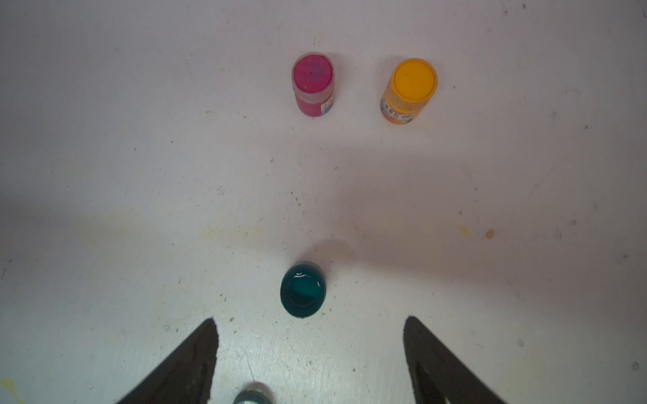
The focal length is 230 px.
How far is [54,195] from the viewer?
20.9 centimetres

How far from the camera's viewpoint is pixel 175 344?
0.607 feet

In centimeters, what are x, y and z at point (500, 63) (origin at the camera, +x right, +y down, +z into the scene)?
(16.1, -11.1, 19.4)

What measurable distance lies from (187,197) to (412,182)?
194mm

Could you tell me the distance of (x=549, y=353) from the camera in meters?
0.17

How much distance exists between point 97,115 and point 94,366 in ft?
0.68

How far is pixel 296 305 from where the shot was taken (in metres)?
0.15

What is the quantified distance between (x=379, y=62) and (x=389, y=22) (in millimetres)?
38

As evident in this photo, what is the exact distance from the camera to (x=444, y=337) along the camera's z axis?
172 mm

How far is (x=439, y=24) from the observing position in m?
0.20

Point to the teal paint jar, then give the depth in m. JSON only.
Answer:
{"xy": [303, 294], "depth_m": 0.156}

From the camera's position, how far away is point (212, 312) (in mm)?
186

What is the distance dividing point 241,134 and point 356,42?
0.13m

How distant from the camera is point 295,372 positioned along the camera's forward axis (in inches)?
6.94

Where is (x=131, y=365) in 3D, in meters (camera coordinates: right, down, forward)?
(-0.148, 0.126, 0.185)

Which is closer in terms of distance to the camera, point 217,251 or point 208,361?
point 208,361

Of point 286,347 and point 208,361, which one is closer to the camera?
point 208,361

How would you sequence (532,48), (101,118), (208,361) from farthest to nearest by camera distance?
(101,118)
(532,48)
(208,361)
